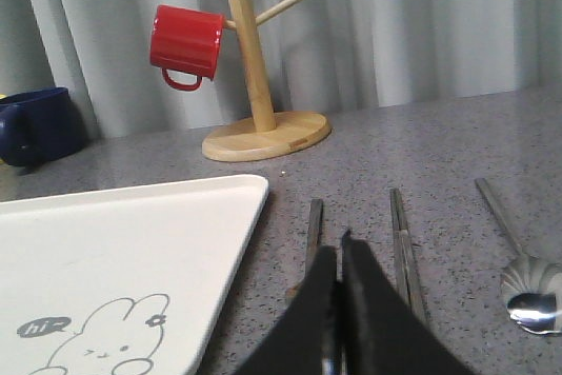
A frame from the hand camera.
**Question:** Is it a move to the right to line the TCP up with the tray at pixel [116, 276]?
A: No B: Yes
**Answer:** A

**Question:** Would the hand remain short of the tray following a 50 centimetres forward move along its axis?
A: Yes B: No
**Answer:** B

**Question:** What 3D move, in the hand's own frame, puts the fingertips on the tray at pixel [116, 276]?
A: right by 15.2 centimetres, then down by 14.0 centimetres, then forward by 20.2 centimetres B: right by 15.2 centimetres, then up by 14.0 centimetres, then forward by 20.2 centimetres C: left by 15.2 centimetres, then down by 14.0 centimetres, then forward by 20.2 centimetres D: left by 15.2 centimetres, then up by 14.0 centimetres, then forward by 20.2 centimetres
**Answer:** C

